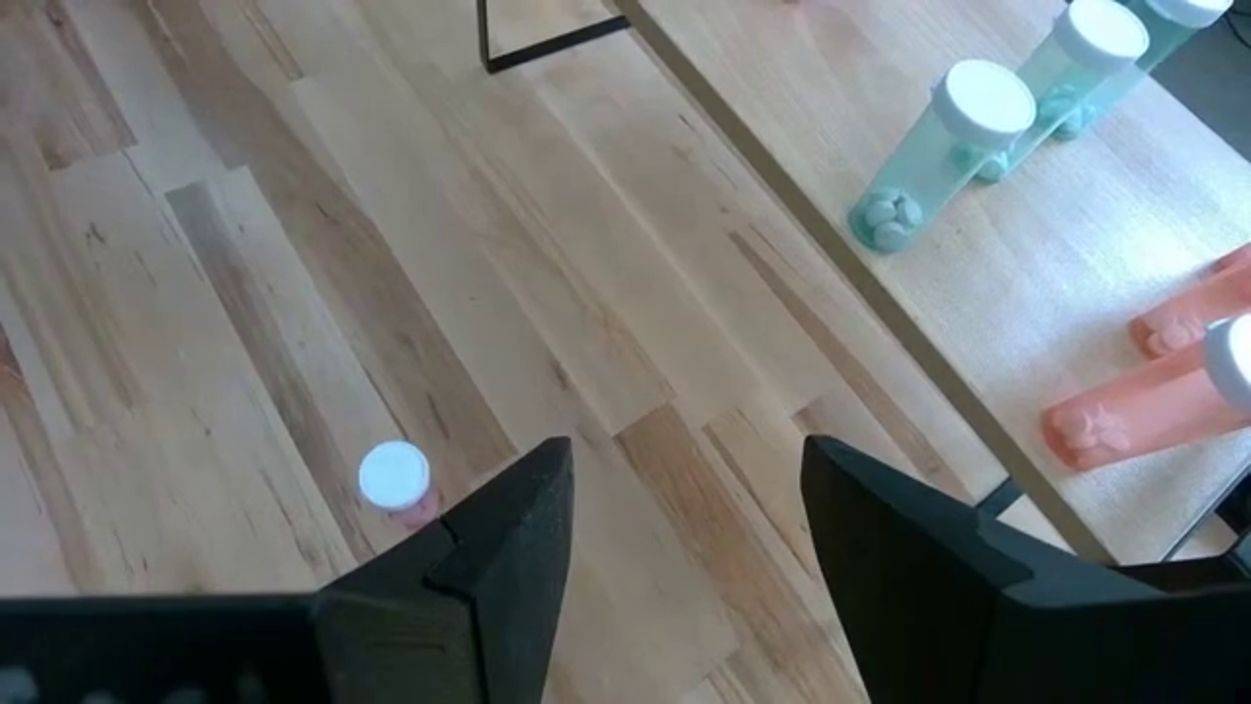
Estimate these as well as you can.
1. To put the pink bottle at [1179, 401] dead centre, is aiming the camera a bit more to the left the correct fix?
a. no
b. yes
a.
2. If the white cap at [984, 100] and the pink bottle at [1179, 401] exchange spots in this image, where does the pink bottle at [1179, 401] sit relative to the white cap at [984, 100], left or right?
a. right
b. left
b.
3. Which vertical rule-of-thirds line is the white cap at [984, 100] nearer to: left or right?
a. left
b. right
b.
